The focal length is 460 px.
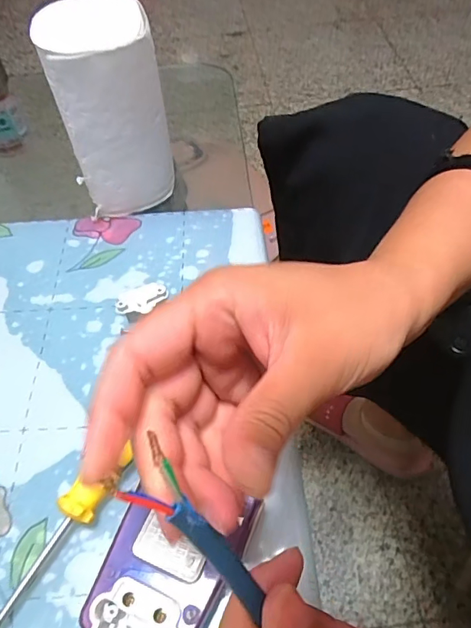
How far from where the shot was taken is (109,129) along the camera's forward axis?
34.8 cm

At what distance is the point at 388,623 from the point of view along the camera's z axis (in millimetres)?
580

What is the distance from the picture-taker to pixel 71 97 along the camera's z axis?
0.327 meters

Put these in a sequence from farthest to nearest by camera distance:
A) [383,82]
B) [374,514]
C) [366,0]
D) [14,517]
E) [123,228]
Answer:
[366,0], [383,82], [374,514], [123,228], [14,517]

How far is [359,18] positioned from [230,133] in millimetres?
851

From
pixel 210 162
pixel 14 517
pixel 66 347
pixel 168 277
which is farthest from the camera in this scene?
pixel 210 162

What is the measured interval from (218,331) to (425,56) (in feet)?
5.426

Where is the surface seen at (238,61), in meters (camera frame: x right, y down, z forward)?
(0.010, -0.824, 1.587)

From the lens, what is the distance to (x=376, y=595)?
1.972 feet

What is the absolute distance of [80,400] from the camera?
305 mm

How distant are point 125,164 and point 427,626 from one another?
663 mm

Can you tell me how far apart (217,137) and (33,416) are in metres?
1.149

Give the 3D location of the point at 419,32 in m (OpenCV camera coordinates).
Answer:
(0.613, -0.934, 1.610)

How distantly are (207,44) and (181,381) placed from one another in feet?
5.788

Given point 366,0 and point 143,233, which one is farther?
point 366,0

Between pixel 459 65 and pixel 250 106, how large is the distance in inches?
25.91

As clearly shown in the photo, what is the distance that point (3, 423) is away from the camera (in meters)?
0.295

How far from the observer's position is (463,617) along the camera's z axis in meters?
0.588

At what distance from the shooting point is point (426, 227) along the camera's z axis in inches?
8.80

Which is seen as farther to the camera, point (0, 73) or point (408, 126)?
point (0, 73)

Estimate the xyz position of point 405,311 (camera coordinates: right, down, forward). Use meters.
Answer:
(0.066, -0.001, 0.180)

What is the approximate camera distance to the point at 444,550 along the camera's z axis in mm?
636

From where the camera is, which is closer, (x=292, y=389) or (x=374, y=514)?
(x=292, y=389)
